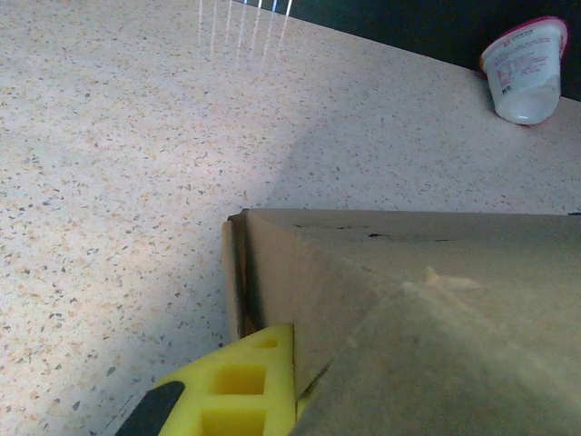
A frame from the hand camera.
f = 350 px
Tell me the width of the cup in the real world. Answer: Around 0.100 metres.
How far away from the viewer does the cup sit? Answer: Around 0.409 metres.
